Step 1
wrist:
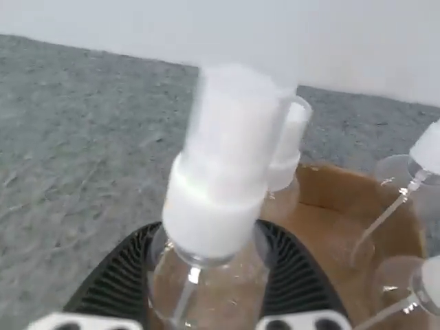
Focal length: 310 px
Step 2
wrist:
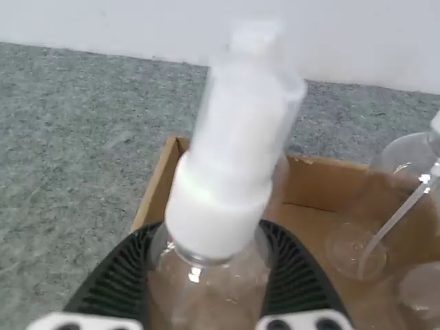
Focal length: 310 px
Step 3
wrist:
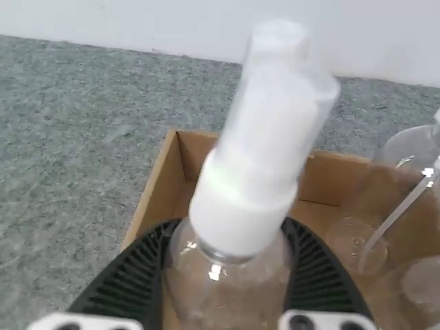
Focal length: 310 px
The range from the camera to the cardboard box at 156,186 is 16.9 centimeters.
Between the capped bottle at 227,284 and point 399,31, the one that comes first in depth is the capped bottle at 227,284.
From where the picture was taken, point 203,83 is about 28.4 centimeters away.
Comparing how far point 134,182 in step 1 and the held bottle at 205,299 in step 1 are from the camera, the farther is point 134,182 in step 1.
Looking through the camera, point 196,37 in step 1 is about 32.0 centimeters away.
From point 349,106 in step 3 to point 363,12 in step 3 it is 7.6 centimeters.
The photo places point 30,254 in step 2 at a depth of 18.7 centimeters.
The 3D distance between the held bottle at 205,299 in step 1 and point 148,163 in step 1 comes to 18.5 centimeters.
